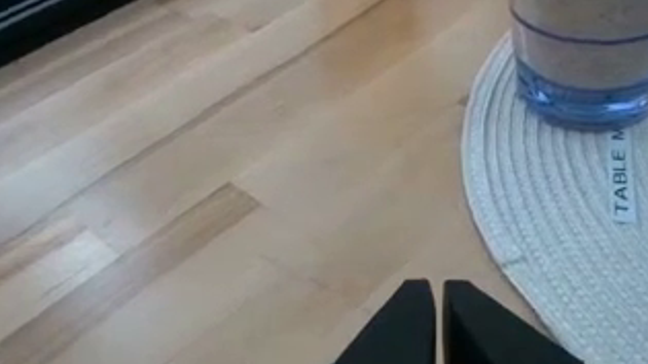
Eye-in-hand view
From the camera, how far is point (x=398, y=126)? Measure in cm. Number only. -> 29.1
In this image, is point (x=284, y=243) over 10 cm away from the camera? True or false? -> true
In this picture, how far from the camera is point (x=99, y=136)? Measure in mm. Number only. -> 321
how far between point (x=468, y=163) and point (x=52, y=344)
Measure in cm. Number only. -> 16.5
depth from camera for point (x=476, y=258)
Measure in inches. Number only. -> 9.0
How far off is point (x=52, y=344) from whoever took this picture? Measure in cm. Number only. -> 23.2
